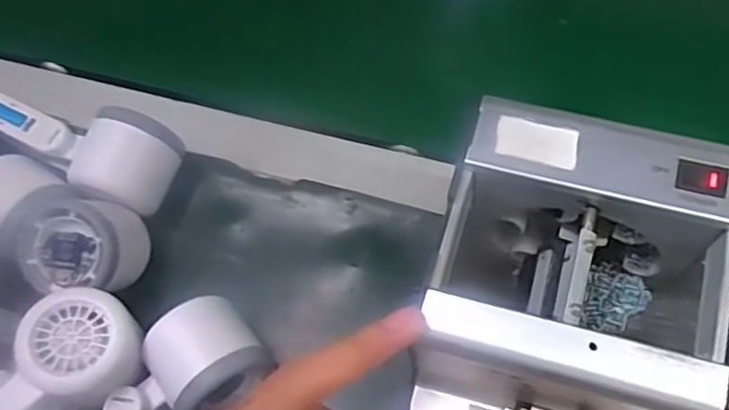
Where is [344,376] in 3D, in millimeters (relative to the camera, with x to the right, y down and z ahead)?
(-7, 67, 270)

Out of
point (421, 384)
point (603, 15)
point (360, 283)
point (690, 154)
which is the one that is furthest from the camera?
point (603, 15)

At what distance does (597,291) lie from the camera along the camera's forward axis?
1.186ft

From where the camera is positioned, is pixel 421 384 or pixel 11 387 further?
pixel 11 387

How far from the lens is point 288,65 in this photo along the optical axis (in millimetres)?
1019

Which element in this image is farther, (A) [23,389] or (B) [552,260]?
(A) [23,389]

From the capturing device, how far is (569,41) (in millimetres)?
1668

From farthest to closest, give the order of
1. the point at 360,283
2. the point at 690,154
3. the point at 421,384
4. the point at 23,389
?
1. the point at 360,283
2. the point at 23,389
3. the point at 421,384
4. the point at 690,154

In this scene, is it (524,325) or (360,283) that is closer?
(524,325)

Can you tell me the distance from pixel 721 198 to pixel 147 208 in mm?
341

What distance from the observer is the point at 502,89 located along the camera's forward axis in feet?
5.74

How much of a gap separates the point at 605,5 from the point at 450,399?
4.950ft

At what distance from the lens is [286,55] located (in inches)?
40.02

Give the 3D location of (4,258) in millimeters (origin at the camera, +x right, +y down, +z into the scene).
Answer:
(-206, 31, 415)

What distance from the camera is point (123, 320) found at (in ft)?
1.23

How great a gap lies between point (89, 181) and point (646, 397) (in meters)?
0.34

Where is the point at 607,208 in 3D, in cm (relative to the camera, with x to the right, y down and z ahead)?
(11.4, 0.2, 31.9)

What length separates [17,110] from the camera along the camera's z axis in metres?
0.45

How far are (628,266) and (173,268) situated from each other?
11.38 inches

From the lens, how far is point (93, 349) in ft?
1.21

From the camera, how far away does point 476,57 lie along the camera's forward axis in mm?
1677

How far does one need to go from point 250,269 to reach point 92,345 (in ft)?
0.40

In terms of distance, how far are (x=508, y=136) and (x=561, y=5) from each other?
4.692 ft
